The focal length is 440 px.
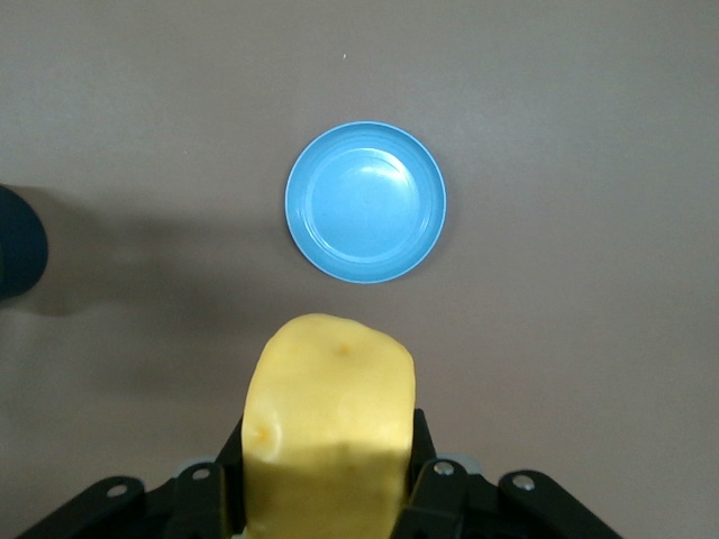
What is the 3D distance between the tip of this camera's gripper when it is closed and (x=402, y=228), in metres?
0.41

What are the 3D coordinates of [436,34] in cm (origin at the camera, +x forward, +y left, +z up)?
(50.8, -8.8, 27.9)

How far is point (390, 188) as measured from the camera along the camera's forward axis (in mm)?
541

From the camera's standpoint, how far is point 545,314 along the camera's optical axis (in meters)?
0.58

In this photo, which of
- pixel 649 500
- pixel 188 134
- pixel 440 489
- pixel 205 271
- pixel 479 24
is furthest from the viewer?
pixel 649 500

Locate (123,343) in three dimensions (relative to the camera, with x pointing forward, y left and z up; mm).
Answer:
(603, 334, -100)

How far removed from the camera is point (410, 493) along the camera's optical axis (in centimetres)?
12.3

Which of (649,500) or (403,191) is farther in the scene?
(649,500)

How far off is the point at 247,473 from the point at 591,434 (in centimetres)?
63.3

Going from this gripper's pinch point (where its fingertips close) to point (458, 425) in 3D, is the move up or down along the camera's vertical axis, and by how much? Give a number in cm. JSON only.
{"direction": "down", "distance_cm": 15.9}

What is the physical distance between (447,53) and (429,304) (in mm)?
311

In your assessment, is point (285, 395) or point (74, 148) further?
point (74, 148)

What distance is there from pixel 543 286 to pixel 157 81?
0.55 meters

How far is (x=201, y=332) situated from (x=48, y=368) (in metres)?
0.23

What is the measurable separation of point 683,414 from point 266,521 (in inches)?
27.29

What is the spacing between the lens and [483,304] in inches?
22.71

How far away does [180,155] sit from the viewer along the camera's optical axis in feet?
1.79

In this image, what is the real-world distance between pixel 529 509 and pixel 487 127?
0.50 metres

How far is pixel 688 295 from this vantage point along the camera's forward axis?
567mm

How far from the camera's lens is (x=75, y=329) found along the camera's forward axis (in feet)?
1.97

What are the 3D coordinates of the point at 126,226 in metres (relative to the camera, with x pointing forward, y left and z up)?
(0.568, 0.310, 0.059)

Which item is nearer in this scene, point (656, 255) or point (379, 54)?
point (379, 54)

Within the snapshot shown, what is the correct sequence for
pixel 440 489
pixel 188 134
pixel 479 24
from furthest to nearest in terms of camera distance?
pixel 188 134 → pixel 479 24 → pixel 440 489

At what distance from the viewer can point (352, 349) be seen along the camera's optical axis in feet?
0.44

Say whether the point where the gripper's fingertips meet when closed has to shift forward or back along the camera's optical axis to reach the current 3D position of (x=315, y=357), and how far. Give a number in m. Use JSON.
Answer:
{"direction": "back", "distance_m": 0.033}

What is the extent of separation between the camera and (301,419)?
4.70 inches

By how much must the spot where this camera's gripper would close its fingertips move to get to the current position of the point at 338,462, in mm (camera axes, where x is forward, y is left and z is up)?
(-46, -4, 8)
